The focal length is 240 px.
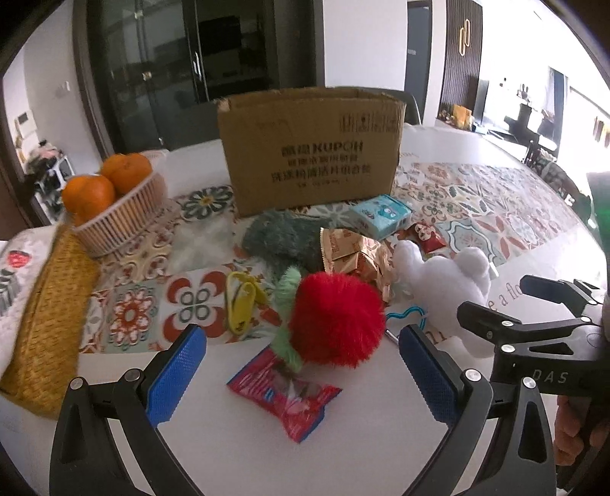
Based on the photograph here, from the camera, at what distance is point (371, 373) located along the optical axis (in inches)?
7.06

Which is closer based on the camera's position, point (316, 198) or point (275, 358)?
point (275, 358)

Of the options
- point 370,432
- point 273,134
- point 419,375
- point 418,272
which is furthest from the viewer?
point 273,134

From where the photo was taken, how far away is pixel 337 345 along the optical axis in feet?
0.48

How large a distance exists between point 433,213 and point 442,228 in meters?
0.04

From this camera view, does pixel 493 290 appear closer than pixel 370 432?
No

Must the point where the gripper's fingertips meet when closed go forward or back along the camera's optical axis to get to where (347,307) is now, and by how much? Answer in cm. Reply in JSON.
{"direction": "forward", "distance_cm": 2.2}

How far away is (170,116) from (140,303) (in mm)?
590

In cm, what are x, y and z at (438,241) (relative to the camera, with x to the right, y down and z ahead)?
(16.8, -2.2, 25.4)

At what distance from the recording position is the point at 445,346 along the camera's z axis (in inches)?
7.36

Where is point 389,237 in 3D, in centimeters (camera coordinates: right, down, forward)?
(11.2, -2.8, 28.6)

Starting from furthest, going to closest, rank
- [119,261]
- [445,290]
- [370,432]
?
[119,261], [445,290], [370,432]

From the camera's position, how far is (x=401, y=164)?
1.413ft

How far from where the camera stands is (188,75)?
0.98m

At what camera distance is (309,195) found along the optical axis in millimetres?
314

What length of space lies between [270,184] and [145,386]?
27.0cm

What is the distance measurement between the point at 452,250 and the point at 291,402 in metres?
0.27

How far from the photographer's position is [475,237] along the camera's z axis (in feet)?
0.93

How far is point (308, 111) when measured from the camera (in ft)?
0.74

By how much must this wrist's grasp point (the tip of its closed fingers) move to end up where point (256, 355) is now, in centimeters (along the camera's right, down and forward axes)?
(-3.9, 4.6, 5.4)

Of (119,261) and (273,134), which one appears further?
(119,261)

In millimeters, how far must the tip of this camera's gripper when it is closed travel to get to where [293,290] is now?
37

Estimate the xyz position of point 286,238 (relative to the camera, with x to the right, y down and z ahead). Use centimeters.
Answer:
(-1.8, -2.3, 25.4)

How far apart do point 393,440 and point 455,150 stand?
27.40 inches

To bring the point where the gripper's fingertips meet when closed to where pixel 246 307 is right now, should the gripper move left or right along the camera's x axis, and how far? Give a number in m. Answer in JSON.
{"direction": "left", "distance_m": 0.052}

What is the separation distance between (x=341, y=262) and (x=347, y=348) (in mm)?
87

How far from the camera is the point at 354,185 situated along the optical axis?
0.31 metres
